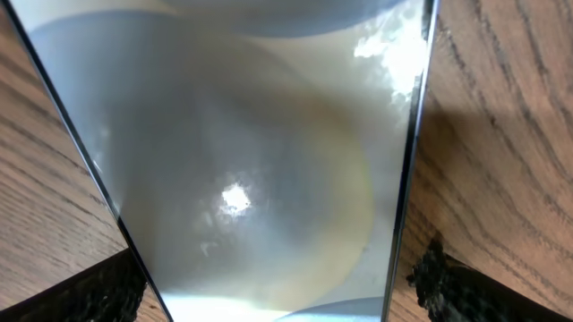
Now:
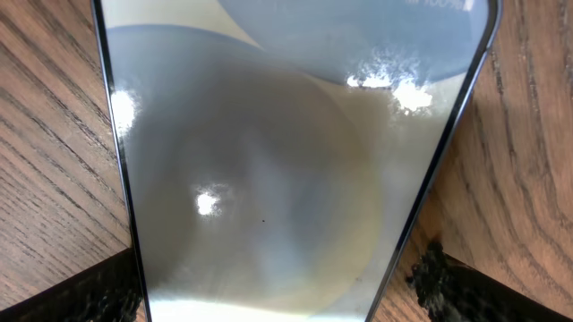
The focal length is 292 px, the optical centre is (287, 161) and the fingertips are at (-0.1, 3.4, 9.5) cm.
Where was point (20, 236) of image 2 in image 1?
[44, 249]
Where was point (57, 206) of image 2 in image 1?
[68, 214]
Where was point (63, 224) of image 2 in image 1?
[78, 232]
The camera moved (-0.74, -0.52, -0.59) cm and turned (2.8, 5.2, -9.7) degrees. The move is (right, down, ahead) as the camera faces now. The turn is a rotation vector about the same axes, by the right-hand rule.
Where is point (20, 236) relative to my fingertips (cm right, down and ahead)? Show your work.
Match in image 1: (44, 249)
Lens distortion: small
Without the rotation = (44, 249) rotated by (-2.8, -5.2, 9.7) degrees = (-23, 224)
Shift in x = -23 - 20 = -43 px
Pixels from centre = -23 - 287 = -310 px
Depth = (focal length · move right - pixels from centre · move ahead) / shift = (292 · (-0.74) - (-310) · (-0.59)) / (-43) = (-216.08 - 182.9) / (-43) = -398.98 / (-43) = 9.3 cm
Right of the camera = (x - centre x) · depth / focal length = (20 - 287) · 9.3 / 292 = -8.5 cm
Down from the camera = (y - centre y) · depth / focal length = (236 - 161) · 9.3 / 292 = 2.4 cm
Offset = (right, down, depth) - fingertips = (-8.5, 2.4, 9.3) - (-0.1, 3.4, 9.5) = (-8.4, -1.0, -0.2) cm
Between the fingers? no
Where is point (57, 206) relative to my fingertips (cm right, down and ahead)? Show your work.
Match in image 1: (68, 214)
Lens distortion: small
Without the rotation = (68, 214) rotated by (-2.8, -5.2, 9.7) degrees = (14, 190)
Shift in x = 14 - 57 = -43 px
Pixels from centre = 14 - 287 = -273 px
Depth = (focal length · move right - pixels from centre · move ahead) / shift = (292 · (-0.74) - (-273) · (-0.59)) / (-43) = (-216.08 - 161.07) / (-43) = -377.15 / (-43) = 8.8 cm
Right of the camera = (x - centre x) · depth / focal length = (57 - 287) · 8.8 / 292 = -6.9 cm
Down from the camera = (y - centre y) · depth / focal length = (206 - 161) · 8.8 / 292 = 1.4 cm
Offset = (right, down, depth) - fingertips = (-6.9, 1.4, 8.8) - (-0.1, 3.4, 9.5) = (-6.8, -2.0, -0.7) cm
Between the fingers? no
